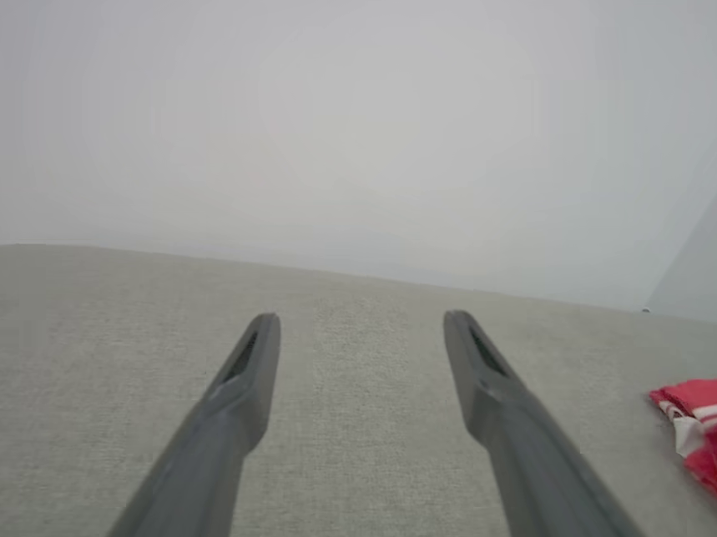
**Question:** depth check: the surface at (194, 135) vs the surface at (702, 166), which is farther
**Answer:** the surface at (702, 166)

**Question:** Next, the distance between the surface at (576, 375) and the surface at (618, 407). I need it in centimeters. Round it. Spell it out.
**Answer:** four centimetres

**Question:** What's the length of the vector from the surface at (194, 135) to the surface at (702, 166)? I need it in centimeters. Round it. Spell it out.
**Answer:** seventy-six centimetres

